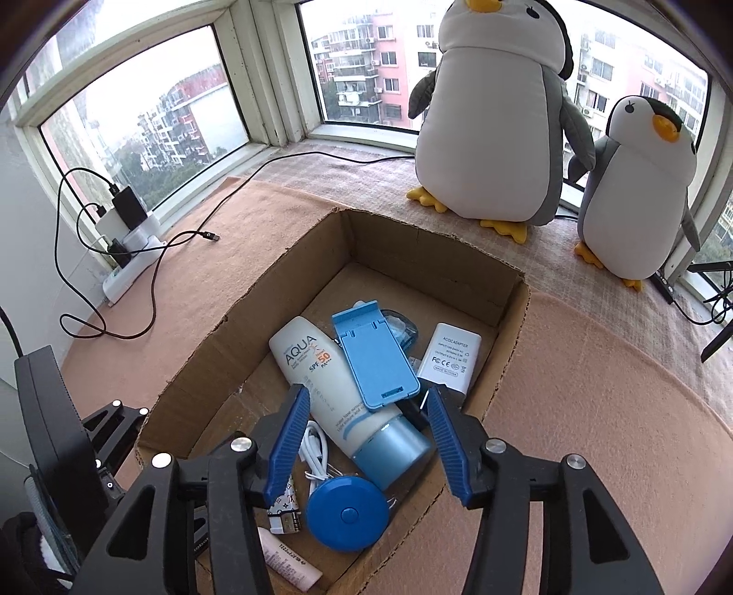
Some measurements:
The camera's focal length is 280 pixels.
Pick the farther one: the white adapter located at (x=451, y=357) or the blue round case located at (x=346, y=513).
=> The white adapter
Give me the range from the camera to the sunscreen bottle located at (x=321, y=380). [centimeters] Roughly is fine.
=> 18 cm
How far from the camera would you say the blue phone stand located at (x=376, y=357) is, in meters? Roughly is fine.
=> 0.18 m
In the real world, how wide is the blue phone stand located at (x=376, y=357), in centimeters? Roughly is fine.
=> 4 cm
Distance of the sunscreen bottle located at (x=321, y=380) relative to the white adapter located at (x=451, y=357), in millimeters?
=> 86 mm
